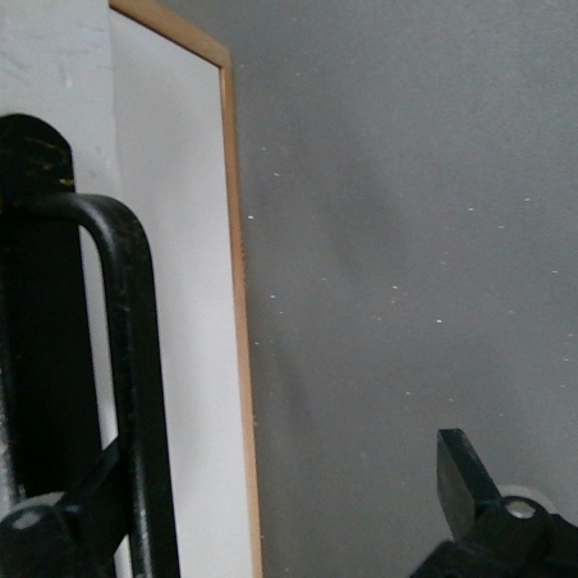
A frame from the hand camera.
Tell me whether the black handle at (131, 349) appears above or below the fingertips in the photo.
Above
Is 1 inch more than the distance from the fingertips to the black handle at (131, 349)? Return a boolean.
False
